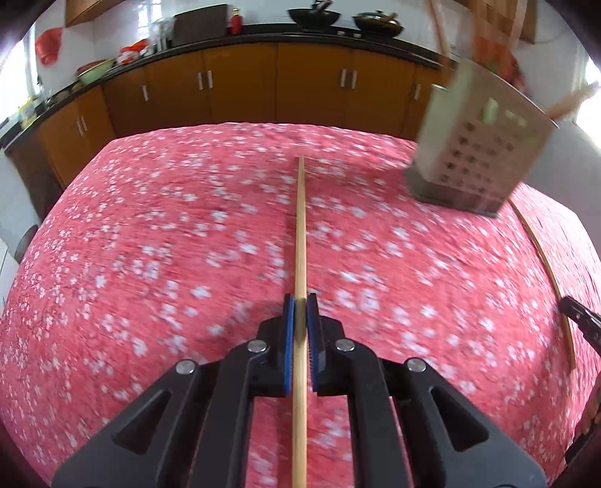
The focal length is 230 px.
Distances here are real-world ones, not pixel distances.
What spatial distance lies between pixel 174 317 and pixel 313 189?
14.6 centimetres

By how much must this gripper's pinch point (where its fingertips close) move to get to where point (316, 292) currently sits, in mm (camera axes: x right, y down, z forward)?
(10, -7, 5)

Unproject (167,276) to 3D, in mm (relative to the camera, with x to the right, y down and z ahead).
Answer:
(-88, 21, 134)

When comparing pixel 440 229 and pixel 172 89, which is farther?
pixel 172 89

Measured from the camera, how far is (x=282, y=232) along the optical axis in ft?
0.54

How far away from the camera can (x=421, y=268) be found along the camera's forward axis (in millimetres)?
150

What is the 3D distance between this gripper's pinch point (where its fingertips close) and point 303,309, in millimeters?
10

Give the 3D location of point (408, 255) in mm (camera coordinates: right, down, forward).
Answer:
(80, 8, 157)

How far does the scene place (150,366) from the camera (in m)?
0.10

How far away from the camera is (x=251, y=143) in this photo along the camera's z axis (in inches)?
9.44

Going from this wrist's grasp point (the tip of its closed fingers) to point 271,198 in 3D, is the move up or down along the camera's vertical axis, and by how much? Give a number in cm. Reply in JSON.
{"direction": "up", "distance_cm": 7.3}

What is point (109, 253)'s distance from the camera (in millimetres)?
140

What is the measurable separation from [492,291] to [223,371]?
0.20 meters

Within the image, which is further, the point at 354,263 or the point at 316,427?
the point at 354,263

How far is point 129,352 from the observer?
9.9 cm

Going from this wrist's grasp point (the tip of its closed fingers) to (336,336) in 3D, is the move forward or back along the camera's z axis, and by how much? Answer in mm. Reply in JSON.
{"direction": "back", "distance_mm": 44}

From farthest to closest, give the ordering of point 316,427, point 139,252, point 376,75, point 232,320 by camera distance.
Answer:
point 376,75
point 139,252
point 232,320
point 316,427

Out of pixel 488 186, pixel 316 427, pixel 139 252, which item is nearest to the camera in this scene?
pixel 316 427

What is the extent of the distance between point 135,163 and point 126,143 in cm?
9.4

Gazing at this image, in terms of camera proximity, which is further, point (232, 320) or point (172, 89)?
point (172, 89)

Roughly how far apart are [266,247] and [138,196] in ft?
0.48

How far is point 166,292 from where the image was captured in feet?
0.42

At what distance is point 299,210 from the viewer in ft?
0.56

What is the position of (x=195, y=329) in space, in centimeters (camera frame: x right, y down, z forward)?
(-5.9, 4.8, 11.5)

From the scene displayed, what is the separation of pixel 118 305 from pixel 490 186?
0.34 m

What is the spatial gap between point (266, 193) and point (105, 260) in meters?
0.15

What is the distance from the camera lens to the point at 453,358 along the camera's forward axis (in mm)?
108
